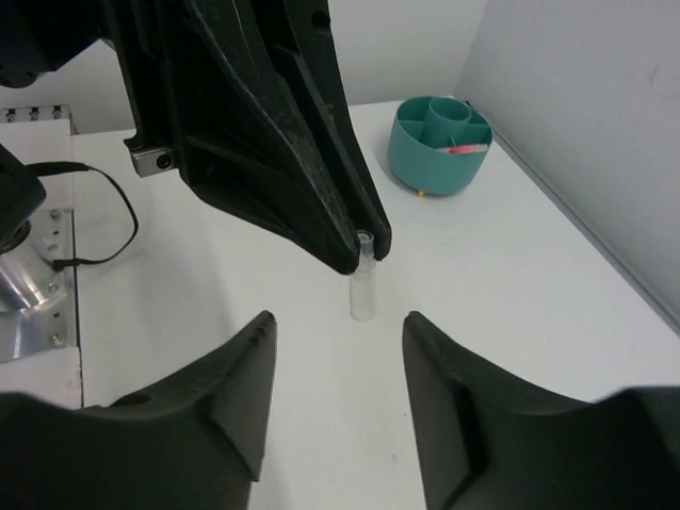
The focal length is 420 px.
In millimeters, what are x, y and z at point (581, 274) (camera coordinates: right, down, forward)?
(345, 27, 591)

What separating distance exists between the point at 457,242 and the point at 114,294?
17.49 inches

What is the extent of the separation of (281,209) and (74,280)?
42.8cm

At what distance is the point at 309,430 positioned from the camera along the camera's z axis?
40.6 centimetres

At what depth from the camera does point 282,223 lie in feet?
0.510

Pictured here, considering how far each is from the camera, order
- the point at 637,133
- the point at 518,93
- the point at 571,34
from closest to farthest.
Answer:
the point at 637,133, the point at 571,34, the point at 518,93

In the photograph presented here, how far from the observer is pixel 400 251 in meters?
0.570

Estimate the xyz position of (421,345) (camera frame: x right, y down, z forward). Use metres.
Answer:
(0.022, 0.025, 0.115)

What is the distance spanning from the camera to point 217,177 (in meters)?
0.169

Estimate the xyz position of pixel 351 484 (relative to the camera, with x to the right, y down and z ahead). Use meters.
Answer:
(0.010, 0.211, 0.381)

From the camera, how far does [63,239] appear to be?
1.645 ft

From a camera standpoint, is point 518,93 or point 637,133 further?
point 518,93

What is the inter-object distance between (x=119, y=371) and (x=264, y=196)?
35.0 centimetres

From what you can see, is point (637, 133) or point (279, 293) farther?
point (637, 133)

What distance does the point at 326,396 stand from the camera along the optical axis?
1.411 feet

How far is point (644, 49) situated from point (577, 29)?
122 mm

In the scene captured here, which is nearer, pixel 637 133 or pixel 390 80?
pixel 637 133

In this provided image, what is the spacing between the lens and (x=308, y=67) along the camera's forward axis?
14.1cm

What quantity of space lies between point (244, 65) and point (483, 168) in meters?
0.657

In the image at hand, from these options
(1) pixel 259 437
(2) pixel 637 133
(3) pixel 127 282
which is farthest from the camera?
(2) pixel 637 133

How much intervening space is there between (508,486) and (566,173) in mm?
789

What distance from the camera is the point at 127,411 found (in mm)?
66

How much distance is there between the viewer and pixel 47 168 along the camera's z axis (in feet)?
1.346
